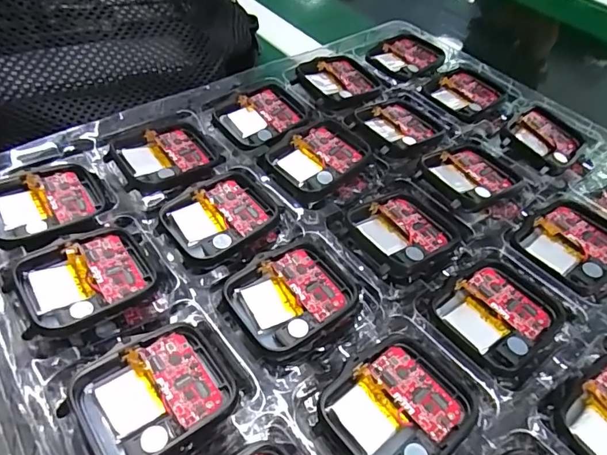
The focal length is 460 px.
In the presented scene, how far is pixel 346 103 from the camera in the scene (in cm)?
24.8

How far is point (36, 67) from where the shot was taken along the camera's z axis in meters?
0.268

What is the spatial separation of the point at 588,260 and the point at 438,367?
0.087 meters

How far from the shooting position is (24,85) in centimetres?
26.9

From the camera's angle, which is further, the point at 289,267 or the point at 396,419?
the point at 289,267

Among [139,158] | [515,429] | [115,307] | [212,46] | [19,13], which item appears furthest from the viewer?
[212,46]

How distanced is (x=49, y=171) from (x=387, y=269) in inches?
5.90

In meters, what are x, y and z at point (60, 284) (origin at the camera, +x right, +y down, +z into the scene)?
(-0.087, 0.020, 0.165)

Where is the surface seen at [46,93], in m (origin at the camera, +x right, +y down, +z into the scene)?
(-0.153, -0.080, 0.276)

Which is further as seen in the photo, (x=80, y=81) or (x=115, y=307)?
(x=80, y=81)

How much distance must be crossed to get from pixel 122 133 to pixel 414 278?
0.150 m

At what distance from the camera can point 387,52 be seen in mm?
298

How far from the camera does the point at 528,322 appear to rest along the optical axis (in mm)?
170

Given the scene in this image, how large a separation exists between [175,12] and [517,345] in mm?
282

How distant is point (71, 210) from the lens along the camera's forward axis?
0.192m

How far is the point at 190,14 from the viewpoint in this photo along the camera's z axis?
12.49 inches

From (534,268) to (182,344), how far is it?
140mm

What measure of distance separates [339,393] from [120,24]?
25.6 cm

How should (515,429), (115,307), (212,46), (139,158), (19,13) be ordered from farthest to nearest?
(212,46) → (19,13) → (139,158) → (115,307) → (515,429)

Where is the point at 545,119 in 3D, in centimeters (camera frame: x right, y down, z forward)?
(13.2, -5.9, 25.2)

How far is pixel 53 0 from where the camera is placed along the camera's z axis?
0.870ft

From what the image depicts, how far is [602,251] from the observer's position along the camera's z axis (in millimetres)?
194

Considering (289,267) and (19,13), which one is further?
(19,13)
